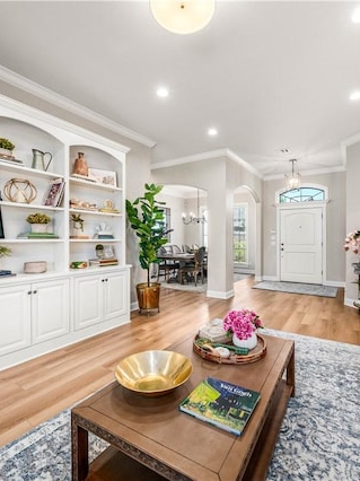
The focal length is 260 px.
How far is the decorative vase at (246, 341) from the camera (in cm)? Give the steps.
Edges: (232, 342), (257, 340)
Real size ≈ 16.8 cm
Apparent size = √((257 - 232)² + (342 - 340)²) = 25 px
Depth = focal length × real size / apparent size = 260 × 16.8 / 25 = 174.7 cm
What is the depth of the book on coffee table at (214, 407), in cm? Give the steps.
Edges: (191, 392), (250, 418)
Real size ≈ 30.0 cm
Apparent size = √((250 - 191)² + (418 - 392)²) = 64 px
Depth = focal length × real size / apparent size = 260 × 30.0 / 64 = 121.9 cm
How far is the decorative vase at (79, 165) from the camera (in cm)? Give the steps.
Edges: (80, 151), (80, 176)
Real size ≈ 30.9 cm
Apparent size = 176 - 151 = 25 px
Depth = focal length × real size / apparent size = 260 × 30.9 / 25 = 321.4 cm
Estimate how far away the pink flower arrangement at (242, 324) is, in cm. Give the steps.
Edges: (223, 325), (261, 325)
Real size ≈ 25.7 cm
Apparent size = 261 - 223 = 38 px
Depth = focal length × real size / apparent size = 260 × 25.7 / 38 = 175.8 cm
